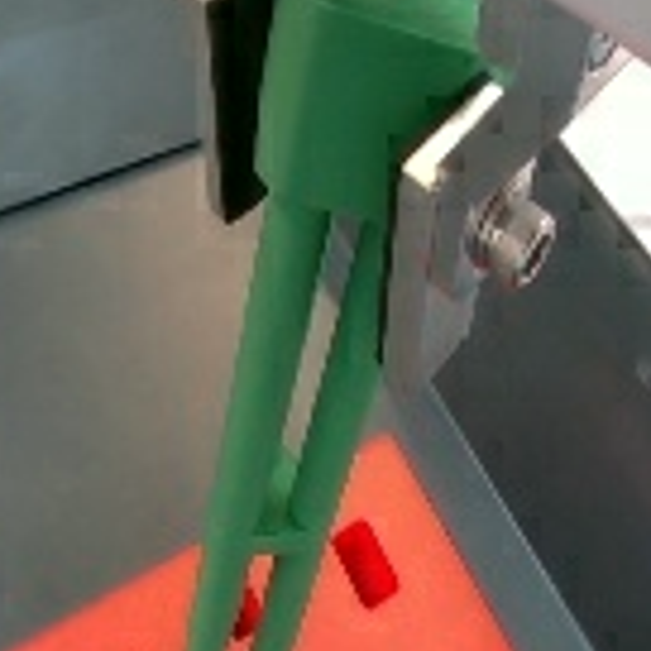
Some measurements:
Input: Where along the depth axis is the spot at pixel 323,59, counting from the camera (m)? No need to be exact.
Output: Roughly 0.12 metres
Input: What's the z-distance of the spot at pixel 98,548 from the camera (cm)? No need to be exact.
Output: Roughly 42 centimetres
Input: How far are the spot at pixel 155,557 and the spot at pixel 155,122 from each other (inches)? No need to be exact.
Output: Roughly 10 inches
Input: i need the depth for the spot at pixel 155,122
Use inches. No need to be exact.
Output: Roughly 22 inches
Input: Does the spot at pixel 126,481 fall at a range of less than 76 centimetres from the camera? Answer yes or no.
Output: Yes
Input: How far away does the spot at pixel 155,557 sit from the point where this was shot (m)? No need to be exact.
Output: Roughly 0.42 metres
